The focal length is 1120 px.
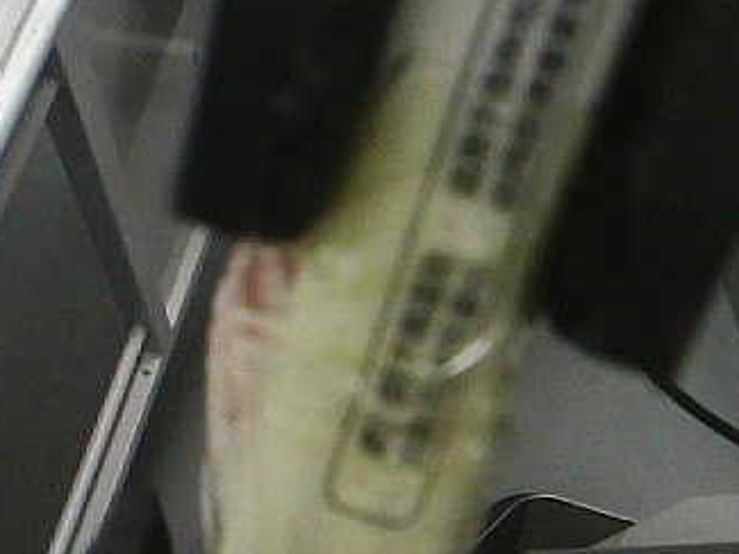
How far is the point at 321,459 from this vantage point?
67 mm

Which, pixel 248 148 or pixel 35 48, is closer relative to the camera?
pixel 248 148

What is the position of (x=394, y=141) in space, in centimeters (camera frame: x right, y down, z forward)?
(0.1, -0.7, 6.1)

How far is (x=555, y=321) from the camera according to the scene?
54 mm

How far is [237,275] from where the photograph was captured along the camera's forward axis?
0.07 m

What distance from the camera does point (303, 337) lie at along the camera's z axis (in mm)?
66

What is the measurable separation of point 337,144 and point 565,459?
112.8 cm

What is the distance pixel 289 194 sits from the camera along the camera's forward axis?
6.2 cm

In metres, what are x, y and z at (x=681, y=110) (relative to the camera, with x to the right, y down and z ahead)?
(0.013, -0.007, 0.048)

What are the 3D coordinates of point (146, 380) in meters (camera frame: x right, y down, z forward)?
(-0.154, 0.072, 0.767)

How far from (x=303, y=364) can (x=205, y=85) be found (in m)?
0.02

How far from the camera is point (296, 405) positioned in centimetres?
6.7

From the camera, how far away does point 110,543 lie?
9.7 cm

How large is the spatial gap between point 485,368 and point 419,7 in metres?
0.02

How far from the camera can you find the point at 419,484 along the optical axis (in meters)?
0.07

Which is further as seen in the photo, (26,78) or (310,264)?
(26,78)

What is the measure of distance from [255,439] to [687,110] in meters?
0.03

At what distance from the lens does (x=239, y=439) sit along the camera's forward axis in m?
0.07

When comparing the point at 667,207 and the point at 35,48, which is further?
the point at 35,48
